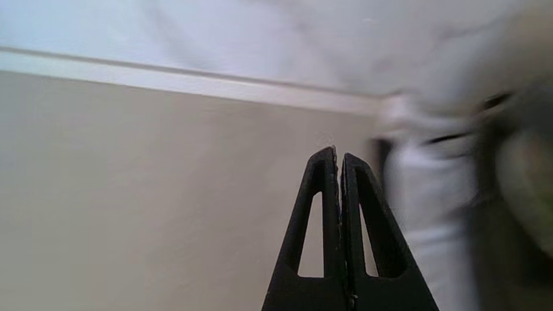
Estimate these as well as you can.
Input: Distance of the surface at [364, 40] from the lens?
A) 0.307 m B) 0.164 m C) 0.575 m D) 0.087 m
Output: C
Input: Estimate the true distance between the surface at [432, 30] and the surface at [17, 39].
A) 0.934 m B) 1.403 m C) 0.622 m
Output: C
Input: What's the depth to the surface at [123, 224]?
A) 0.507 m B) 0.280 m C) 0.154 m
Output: A
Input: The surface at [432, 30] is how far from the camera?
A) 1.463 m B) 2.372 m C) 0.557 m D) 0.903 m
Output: C
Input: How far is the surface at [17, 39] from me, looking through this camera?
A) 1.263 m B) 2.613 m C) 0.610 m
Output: C
